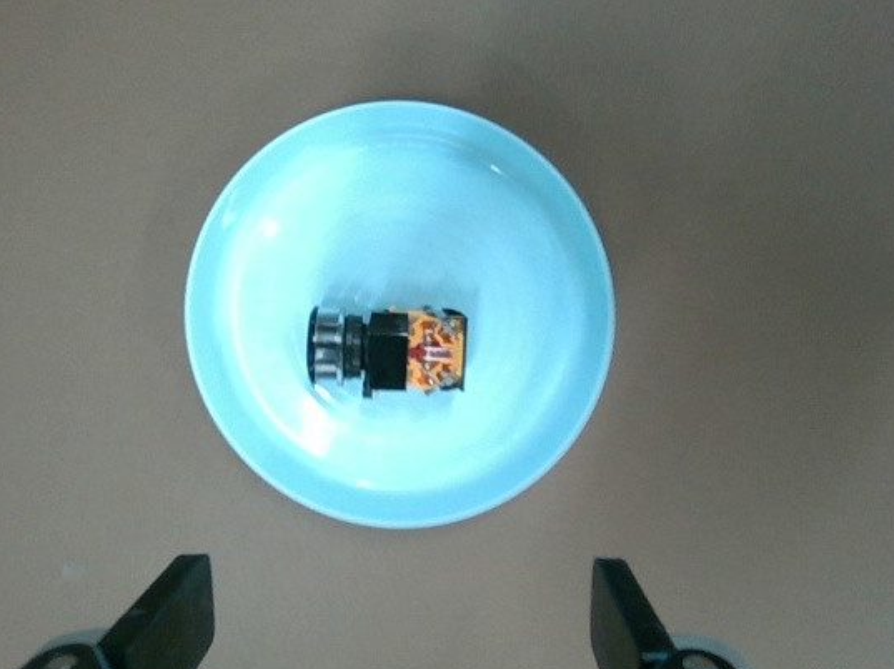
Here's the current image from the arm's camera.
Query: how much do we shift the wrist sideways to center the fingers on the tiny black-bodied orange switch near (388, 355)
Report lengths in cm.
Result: 1.2 centimetres to the left.
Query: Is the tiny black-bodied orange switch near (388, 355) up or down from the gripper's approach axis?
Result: Up.
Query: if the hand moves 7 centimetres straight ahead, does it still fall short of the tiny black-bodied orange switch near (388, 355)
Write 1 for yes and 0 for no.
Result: 1
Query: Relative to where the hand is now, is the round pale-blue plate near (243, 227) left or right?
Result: Left.
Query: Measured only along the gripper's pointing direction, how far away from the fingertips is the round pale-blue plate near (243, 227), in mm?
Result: 125 millimetres.
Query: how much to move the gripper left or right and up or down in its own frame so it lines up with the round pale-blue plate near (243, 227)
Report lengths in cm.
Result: 7.6 centimetres to the left, 10.5 centimetres up.
